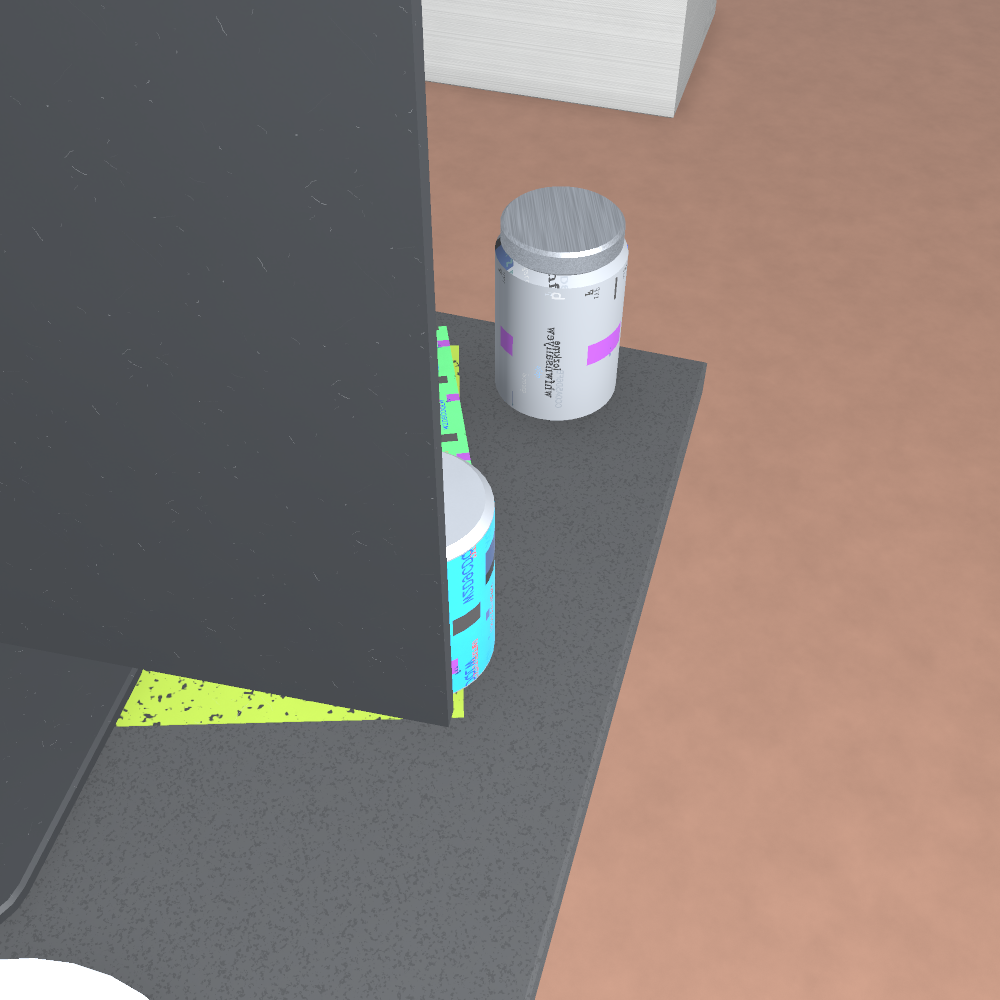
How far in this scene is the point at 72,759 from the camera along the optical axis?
21.85 inches

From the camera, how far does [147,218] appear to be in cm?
30.6

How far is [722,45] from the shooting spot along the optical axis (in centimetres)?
254.1

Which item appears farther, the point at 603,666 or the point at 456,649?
the point at 603,666

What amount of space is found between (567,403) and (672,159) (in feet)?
5.38

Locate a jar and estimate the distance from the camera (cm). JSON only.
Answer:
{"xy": [559, 302], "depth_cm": 65.9}

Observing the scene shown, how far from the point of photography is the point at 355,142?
0.28 m

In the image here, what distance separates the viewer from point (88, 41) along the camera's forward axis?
27.2cm

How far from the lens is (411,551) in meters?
0.38

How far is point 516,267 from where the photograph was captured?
66.0 cm

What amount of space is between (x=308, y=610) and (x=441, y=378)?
12.96 inches

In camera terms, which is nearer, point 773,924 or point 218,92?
point 218,92

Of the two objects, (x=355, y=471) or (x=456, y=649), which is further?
(x=456, y=649)

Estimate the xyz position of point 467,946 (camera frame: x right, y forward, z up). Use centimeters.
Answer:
(-1.4, 50.5, -19.1)

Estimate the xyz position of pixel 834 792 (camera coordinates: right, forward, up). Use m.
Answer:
(0.370, 1.306, -0.324)

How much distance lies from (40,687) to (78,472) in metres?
0.24

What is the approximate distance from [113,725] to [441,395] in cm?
26.8

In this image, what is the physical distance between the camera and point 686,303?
1915 mm
